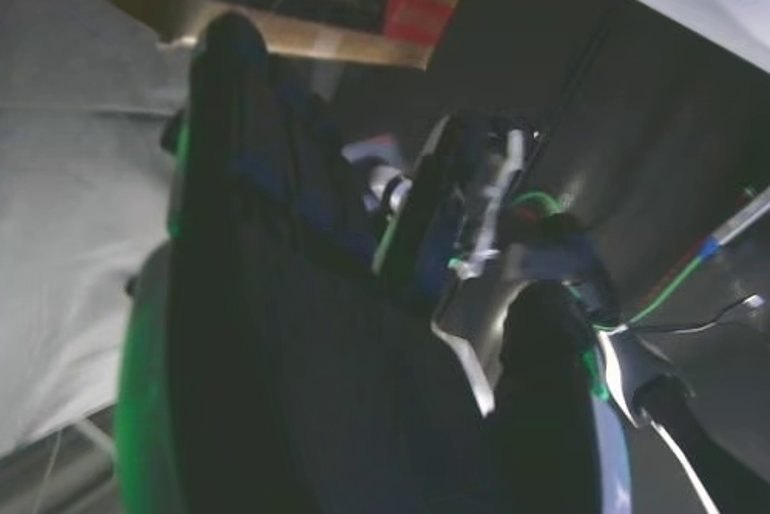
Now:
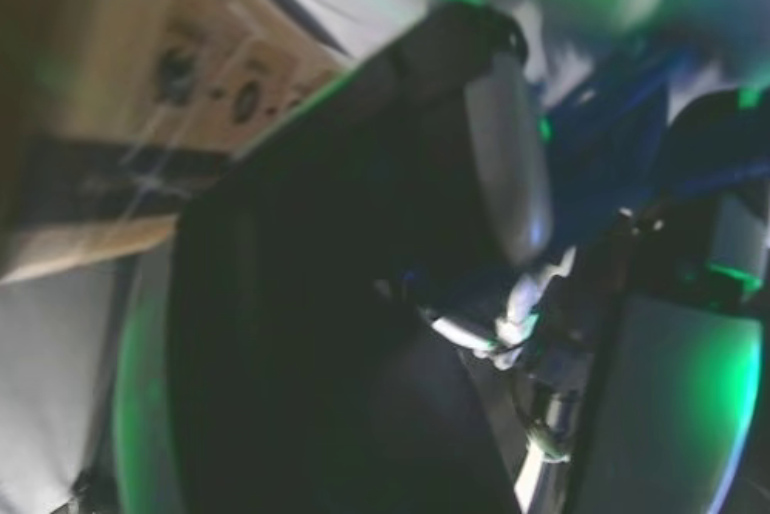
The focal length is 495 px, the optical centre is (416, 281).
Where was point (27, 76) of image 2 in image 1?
out of view
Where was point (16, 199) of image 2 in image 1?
out of view
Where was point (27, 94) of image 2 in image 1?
out of view
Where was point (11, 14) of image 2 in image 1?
out of view
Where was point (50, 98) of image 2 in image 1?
out of view
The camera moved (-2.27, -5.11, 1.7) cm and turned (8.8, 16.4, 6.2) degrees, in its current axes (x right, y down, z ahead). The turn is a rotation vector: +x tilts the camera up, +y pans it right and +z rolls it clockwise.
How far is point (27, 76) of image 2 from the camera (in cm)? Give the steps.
Match in image 1: out of view, so can't triangulate
Estimated depth ≈ 12.0 cm
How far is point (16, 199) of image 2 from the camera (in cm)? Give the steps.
Match in image 1: out of view, so can't triangulate
Estimated depth ≈ 13.1 cm
